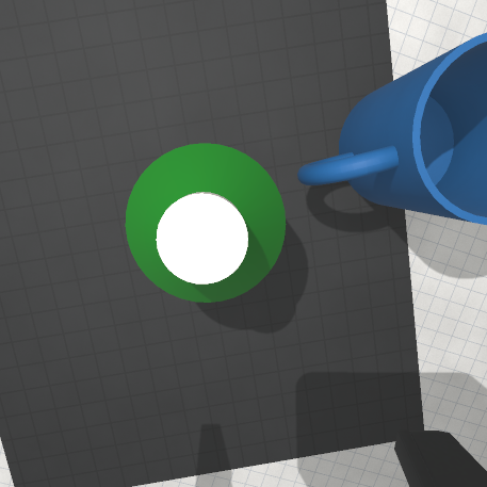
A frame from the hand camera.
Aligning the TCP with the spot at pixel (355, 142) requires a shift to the right.
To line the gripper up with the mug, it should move 5.7 inches right and 0.7 inches up.
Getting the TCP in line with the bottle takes 0.0 inches right and 0.4 inches up.
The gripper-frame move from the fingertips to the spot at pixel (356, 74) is 3.3 inches right, 2.0 inches up and 9.2 inches forward.
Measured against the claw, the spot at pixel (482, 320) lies right.
